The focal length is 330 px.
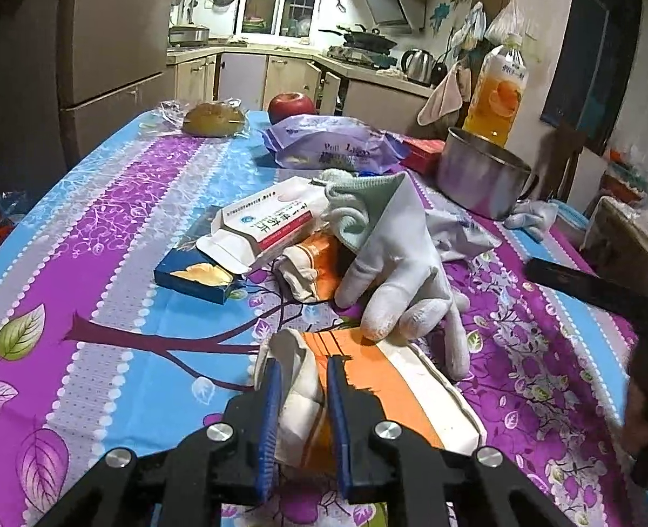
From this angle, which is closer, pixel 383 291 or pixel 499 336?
pixel 383 291

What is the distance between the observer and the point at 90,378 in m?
0.147

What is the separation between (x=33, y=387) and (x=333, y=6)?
3.570 m

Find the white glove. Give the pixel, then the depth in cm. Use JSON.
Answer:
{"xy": [405, 268], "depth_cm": 19.2}

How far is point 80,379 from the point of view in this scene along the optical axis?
0.144 meters

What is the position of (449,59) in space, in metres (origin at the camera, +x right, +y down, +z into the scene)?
(0.636, -1.034, 1.351)

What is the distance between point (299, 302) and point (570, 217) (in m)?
1.614

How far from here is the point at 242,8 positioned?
2463 millimetres

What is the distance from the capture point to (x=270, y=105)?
494mm

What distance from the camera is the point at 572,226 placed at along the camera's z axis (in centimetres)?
121.3

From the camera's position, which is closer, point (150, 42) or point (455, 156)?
point (455, 156)

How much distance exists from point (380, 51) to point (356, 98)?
759 mm

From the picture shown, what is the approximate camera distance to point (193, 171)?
1.180 ft

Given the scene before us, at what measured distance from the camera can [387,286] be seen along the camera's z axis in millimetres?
182

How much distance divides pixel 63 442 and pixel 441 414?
0.623 feet

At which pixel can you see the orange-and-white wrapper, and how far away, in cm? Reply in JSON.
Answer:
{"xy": [389, 387], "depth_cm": 13.7}

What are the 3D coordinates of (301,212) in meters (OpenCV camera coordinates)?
(-0.018, -0.041, 0.266)

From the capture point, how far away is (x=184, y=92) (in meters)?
1.430
